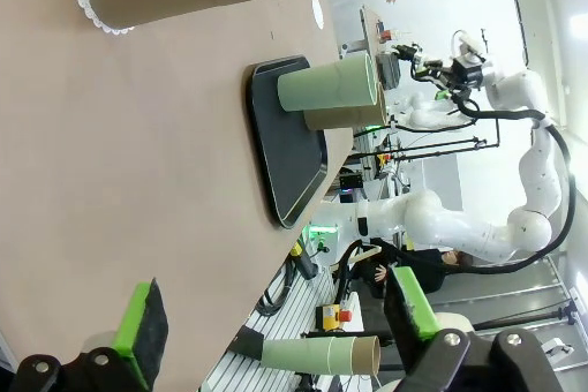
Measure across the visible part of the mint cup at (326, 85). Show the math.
Real size ≈ 7.2 cm
Edge pixels: (325, 64), (329, 108)
Apparent size = sqrt((329 - 325)^2 + (108 - 64)^2) = 44 px
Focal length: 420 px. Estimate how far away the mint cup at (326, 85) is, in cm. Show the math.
Depth = focal length * real size / apparent size = 420 * 7.2 / 44 = 68.7 cm
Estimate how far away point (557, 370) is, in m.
2.452
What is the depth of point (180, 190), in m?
0.415
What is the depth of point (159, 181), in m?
0.386
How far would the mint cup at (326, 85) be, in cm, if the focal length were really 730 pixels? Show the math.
Depth = focal length * real size / apparent size = 730 * 7.2 / 44 = 119.5 cm
